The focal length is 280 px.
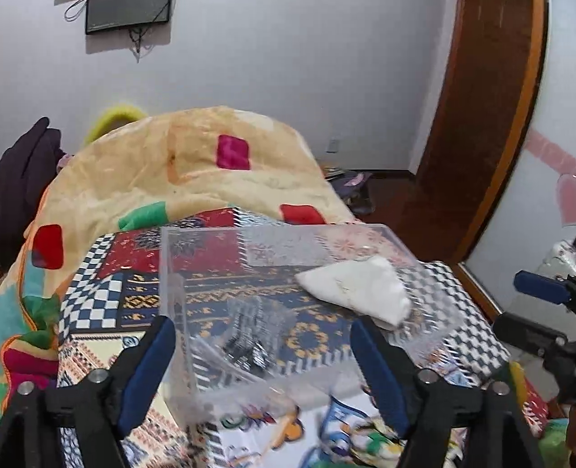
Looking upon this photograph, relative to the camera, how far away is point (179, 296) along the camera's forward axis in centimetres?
26.4

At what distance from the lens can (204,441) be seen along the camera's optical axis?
0.518 feet

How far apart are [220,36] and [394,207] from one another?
147.9cm

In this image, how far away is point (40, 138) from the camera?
0.524 meters

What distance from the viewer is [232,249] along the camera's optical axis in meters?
0.279

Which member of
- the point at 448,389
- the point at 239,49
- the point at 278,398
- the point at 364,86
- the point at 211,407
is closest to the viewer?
the point at 448,389

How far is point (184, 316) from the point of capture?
24.8 cm

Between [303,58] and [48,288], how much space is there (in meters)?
1.531

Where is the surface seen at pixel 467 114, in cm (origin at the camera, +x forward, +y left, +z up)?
(154.6, -129.5, 86.1)

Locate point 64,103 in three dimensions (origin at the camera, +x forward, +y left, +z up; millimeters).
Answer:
(906, 1058, 658)

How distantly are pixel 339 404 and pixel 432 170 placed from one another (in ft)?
7.225

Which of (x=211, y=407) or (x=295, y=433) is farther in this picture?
(x=295, y=433)

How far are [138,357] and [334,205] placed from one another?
609mm

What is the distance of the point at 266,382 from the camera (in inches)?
5.64

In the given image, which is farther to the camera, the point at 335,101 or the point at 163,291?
the point at 335,101

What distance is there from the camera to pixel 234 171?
594 mm

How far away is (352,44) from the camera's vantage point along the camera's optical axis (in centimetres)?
134.8

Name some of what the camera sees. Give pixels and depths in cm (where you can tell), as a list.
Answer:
- clear plastic box (173, 281)
- white cloth pouch (358, 289): 28.4 cm
- wooden door (485, 105)
- yellow blanket (191, 168): 57.6 cm
